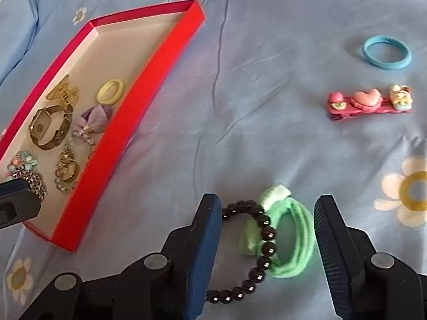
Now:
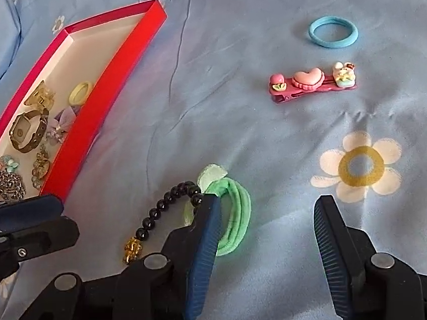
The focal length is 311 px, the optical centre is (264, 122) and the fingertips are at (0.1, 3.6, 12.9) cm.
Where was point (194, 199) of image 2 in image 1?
[260, 220]
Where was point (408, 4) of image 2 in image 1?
out of view
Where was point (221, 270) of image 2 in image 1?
[285, 293]
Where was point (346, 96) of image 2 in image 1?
[403, 119]
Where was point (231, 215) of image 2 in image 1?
[297, 237]
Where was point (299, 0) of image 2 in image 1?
[348, 14]
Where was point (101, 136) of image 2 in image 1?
[135, 140]
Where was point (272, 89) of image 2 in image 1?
[331, 107]
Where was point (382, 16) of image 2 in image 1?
out of view
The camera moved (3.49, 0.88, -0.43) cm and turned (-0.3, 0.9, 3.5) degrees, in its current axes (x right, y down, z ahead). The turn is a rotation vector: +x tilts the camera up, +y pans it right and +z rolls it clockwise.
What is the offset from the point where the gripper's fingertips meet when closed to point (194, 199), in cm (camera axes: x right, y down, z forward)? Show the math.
In image 1: (260, 220)
Lens distortion: small
Without the rotation = (260, 220) rotated by (0.3, -0.9, -3.5) degrees = (261, 218)
Parallax in x = 261 - 194 = 67 px
Pixels from centre = 261 - 264 = -3 px
Depth = (focal length * move right - pixels from centre * move ahead) / parallax = (311 * 3.49 - (-3) * (-0.43)) / 67 = (1085.39 - 1.29) / 67 = 1084.1 / 67 = 16.2 cm
Right of the camera: about -3.8 cm
Down from the camera: about 4.2 cm
From the fingertips = (right, down, depth) - fingertips = (-3.8, 4.2, 16.2) - (0.1, 3.6, 12.9) = (-3.9, 0.6, 3.3) cm
Between the fingers? no
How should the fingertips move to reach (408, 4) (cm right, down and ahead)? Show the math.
In image 1: out of view, so can't triangulate
Depth by eye: about 21.6 cm
Right of the camera: about 11.5 cm
Down from the camera: about -9.4 cm
From the fingertips = (right, down, depth) - fingertips = (11.5, -9.4, 21.6) - (0.1, 3.6, 12.9) = (11.4, -13.0, 8.7) cm
Between the fingers? no
